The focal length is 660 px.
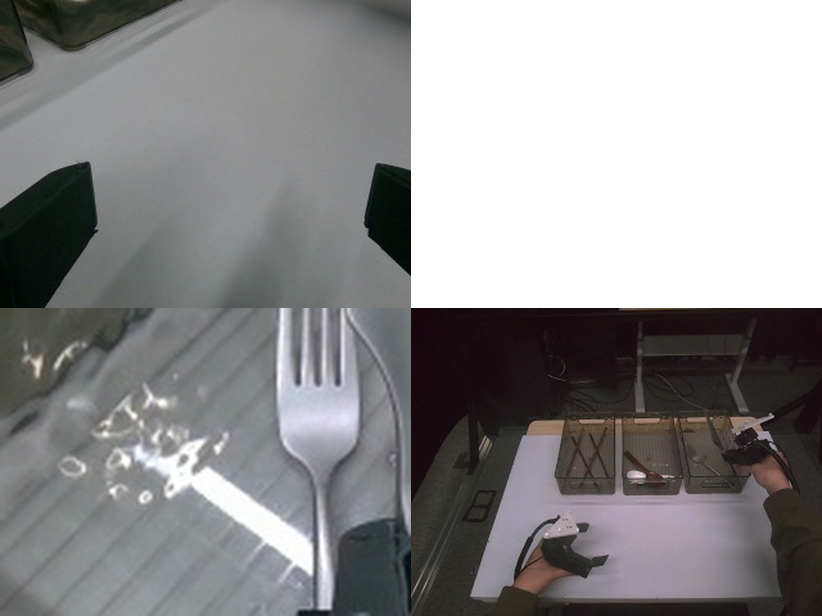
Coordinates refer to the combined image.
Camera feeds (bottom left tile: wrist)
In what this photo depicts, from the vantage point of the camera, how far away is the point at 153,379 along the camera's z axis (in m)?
0.206

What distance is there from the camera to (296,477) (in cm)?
18.7

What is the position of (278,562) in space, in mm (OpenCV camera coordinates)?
(20, 27, 176)

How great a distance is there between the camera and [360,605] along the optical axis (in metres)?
0.075

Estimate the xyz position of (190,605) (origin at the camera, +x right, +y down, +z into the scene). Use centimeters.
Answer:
(-0.3, 3.7, 17.4)

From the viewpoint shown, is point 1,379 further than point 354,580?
Yes

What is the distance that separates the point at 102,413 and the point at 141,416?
0.011 meters

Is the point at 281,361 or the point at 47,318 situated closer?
the point at 47,318

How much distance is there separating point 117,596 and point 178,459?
0.041m

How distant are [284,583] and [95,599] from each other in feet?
0.158

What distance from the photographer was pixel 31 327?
17.9 cm

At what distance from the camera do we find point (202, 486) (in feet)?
0.619

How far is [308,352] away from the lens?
0.204m

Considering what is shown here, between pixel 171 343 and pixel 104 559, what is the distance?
67mm

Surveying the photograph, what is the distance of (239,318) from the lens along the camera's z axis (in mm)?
213

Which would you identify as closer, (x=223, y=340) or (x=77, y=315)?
(x=77, y=315)

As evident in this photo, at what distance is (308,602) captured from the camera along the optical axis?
0.556ft
